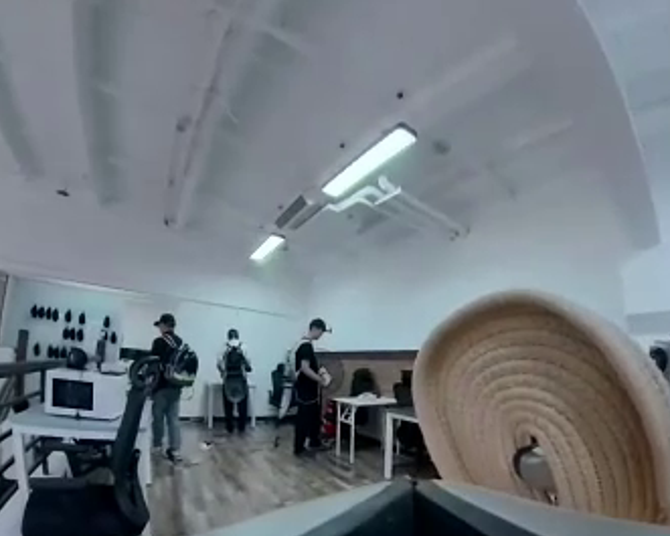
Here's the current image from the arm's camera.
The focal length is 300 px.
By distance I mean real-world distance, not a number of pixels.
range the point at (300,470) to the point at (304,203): 289 cm
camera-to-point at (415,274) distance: 394 cm
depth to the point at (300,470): 290 cm
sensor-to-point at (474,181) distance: 307 cm
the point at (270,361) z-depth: 575 cm
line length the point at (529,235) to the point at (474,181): 84 cm
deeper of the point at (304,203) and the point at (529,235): the point at (304,203)
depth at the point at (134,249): 522 cm
